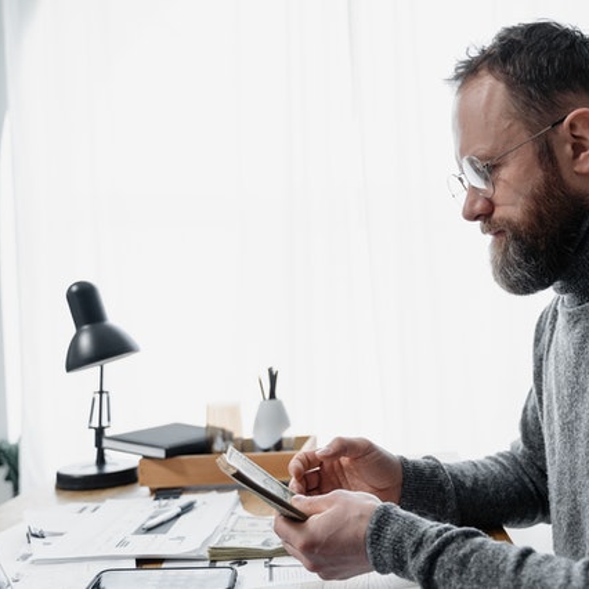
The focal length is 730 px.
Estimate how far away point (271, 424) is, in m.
1.601
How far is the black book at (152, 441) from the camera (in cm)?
156.0
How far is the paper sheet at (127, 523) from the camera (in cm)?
119.6
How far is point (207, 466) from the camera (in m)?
1.494
